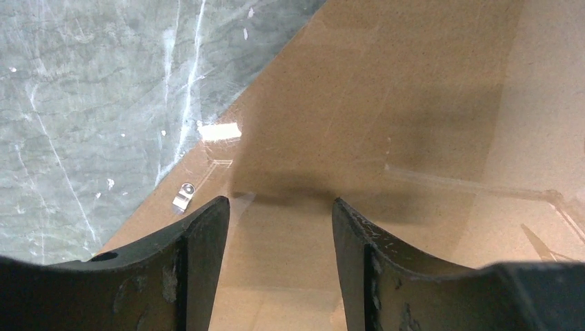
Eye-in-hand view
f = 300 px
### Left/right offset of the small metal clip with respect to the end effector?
Left by 0.059 metres.

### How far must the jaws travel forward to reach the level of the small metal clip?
About 0.014 metres.

